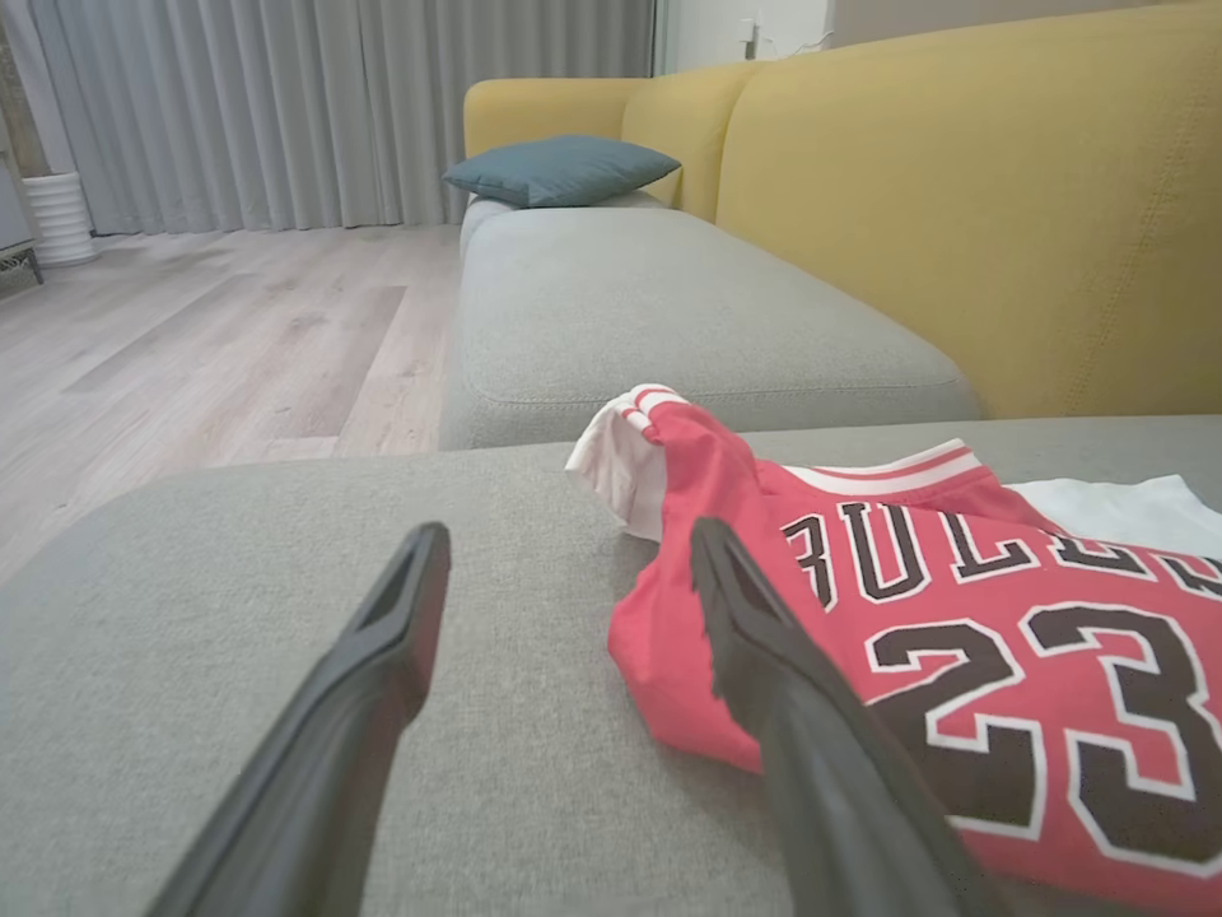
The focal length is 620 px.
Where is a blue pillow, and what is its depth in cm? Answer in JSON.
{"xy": [569, 170], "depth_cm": 155.4}
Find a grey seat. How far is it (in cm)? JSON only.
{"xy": [14, 800], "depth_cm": 20.9}
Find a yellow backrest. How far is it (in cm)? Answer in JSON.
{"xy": [1078, 186], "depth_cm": 56.2}
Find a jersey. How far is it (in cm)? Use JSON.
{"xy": [1129, 708], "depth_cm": 15.5}
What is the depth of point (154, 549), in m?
0.34
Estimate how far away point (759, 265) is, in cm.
95.3
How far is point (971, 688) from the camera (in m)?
0.17
